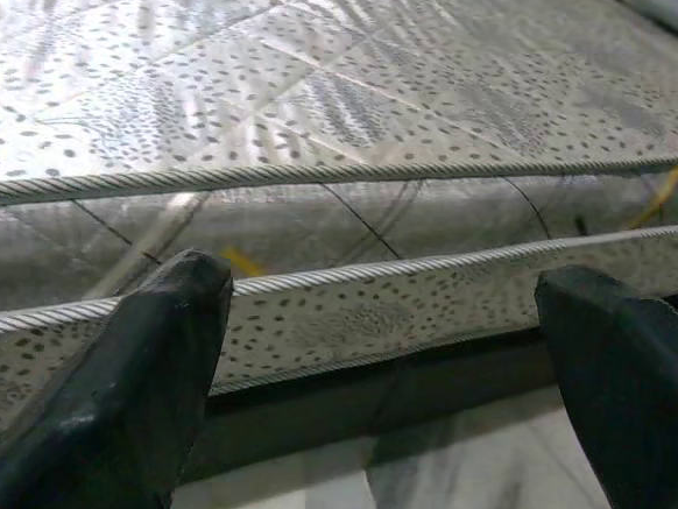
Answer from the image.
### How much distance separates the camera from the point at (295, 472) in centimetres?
Roughly 57.5 centimeters.

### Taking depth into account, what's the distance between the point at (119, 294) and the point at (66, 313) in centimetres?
approx 2.9 centimeters

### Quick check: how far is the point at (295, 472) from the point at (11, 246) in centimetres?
Around 44.1 centimeters.

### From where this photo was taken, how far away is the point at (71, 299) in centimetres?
26.9 centimeters or so.

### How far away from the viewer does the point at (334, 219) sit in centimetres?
Looks like 30.9 centimeters.

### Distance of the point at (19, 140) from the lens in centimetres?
27.5 centimeters.

